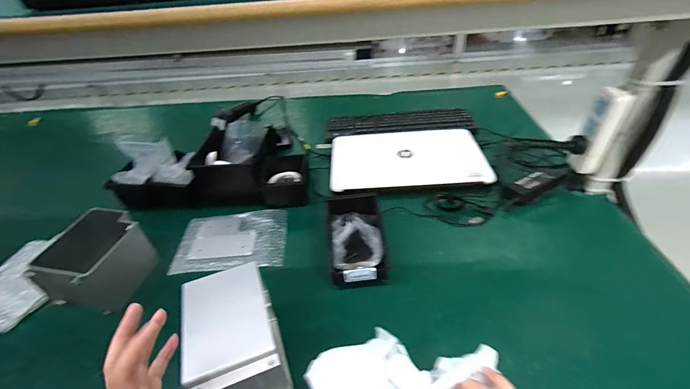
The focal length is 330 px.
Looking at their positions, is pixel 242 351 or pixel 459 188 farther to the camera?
pixel 459 188

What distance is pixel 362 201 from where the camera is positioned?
0.699 m

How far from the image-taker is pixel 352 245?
0.647 m

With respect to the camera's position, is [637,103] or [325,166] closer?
[637,103]

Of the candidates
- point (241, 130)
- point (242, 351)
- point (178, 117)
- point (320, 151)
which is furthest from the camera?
point (178, 117)

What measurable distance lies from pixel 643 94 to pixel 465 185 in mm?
348

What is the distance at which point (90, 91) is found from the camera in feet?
6.115

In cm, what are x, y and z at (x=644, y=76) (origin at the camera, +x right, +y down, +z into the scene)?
(50.5, -19.9, 55.7)

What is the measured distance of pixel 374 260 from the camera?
1.922 ft

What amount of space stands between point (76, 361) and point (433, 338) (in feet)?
1.807

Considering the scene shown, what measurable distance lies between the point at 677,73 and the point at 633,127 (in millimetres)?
102

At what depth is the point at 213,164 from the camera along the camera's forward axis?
754 mm

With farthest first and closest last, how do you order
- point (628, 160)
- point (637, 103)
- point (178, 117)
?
1. point (178, 117)
2. point (628, 160)
3. point (637, 103)

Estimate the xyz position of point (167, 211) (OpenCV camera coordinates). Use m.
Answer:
(-0.415, 0.041, 0.770)

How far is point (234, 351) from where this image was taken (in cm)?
38.4

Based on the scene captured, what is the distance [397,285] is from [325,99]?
83.9 cm

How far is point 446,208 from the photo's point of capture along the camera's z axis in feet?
2.369

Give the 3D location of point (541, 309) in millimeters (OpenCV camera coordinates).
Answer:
(339, 198, 569)

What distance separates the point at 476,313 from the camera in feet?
1.775

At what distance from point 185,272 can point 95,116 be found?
31.72 inches

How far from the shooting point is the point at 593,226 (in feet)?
2.211

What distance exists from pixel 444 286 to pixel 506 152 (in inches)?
17.82

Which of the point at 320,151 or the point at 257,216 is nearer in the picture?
the point at 257,216
